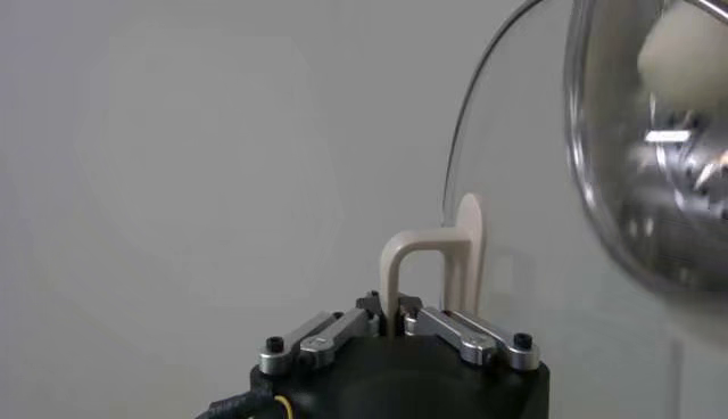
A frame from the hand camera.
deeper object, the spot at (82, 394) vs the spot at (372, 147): spot at (82, 394)
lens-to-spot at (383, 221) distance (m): 0.54
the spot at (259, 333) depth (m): 0.59
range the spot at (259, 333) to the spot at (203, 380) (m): 0.14
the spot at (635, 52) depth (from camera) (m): 0.30
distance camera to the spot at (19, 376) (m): 0.66
